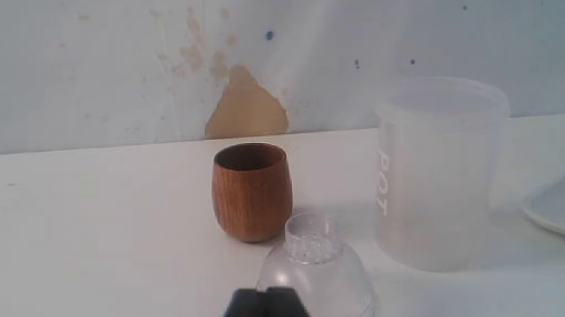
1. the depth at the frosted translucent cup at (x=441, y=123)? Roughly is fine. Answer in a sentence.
The frosted translucent cup at (x=441, y=123) has a depth from the camera of 39 centimetres.
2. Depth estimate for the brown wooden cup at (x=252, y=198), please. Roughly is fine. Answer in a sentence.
By my estimate, the brown wooden cup at (x=252, y=198) is 47 centimetres from the camera.
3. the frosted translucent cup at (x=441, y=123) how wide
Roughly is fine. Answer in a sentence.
The width of the frosted translucent cup at (x=441, y=123) is 9 centimetres.
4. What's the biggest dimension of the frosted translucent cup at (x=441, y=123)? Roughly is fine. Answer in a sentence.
Taking its longest dimension, the frosted translucent cup at (x=441, y=123) measures about 16 centimetres.
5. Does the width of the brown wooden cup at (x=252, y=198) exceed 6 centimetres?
yes
